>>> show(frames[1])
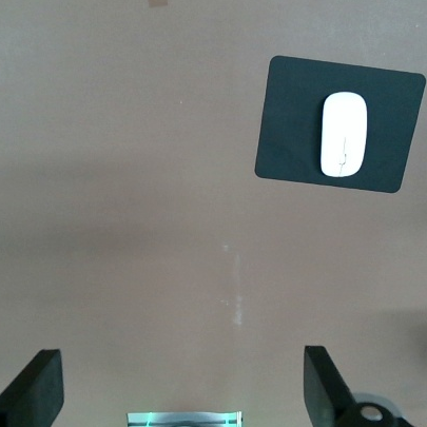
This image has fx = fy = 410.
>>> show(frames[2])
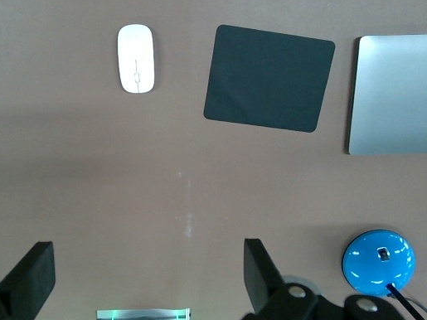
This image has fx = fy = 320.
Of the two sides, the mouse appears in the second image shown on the left.
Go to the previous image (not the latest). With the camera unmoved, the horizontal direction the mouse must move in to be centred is left.
